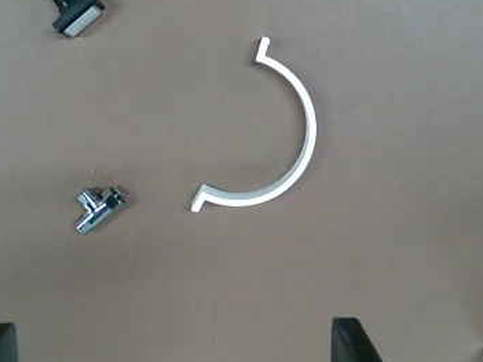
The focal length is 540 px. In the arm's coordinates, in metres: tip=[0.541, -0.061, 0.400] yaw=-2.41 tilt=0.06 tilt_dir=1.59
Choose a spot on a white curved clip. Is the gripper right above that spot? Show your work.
White curved clip: pixel (208, 193)
Going straight down, the gripper lands at: (216, 138)
Gap right in the image ≈ -0.009 m
Gap up in the image ≈ -0.055 m
Image right, in the arm's axes = (cos(yaw), sin(yaw)) = (cos(-2.41), sin(-2.41)) = (-0.744, -0.668)
Image up, in the arm's axes = (-sin(yaw), cos(yaw)) = (0.668, -0.744)
Move = gap right * image right + gap up * image up = -0.009 * (-0.744, -0.668) + (-0.055) * (0.668, -0.744) = (-0.030, 0.047) m
Goal = tip + move = (0.541, -0.061) + (-0.030, 0.047) = (0.511, -0.014) m
Distance to move = sqrt((-0.030)^2 + 0.047^2) = 0.056 m
Lined up (within 0.02 m)? 0.056 >= 0.02, so no
